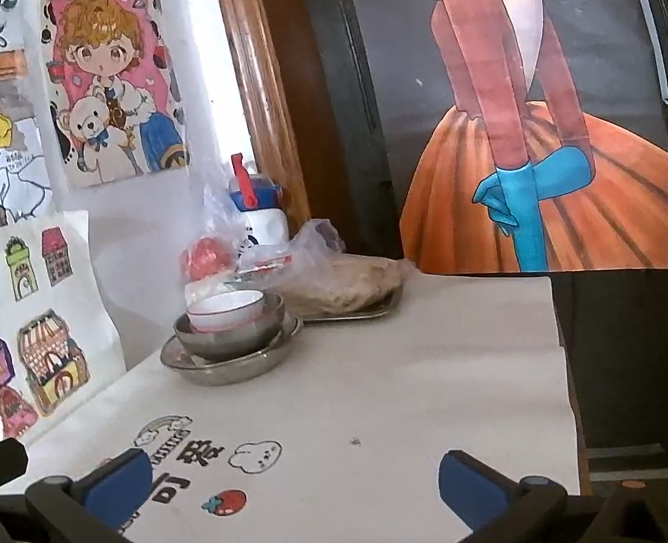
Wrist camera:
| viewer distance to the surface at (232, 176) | 0.70m. |
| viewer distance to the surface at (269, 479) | 0.30m. |
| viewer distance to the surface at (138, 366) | 0.54m. |
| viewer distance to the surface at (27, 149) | 0.41m. |
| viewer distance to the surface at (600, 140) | 0.77m. |
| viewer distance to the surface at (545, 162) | 0.82m. |
